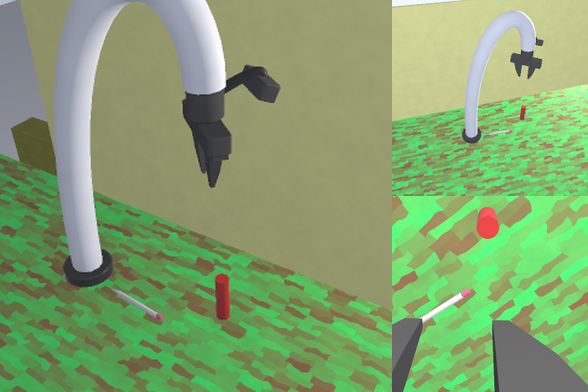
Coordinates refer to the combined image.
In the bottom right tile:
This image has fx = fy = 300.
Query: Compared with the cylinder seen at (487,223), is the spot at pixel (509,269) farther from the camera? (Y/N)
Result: Y.
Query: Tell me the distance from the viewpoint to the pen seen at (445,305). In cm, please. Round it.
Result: Roughly 41 centimetres.
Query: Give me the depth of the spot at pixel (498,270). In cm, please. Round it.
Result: Roughly 40 centimetres.
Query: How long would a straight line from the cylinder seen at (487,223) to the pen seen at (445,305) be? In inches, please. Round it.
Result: Roughly 6 inches.
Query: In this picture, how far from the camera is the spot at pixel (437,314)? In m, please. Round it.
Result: Roughly 0.42 metres.
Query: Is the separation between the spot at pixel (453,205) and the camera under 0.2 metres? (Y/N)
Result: N.
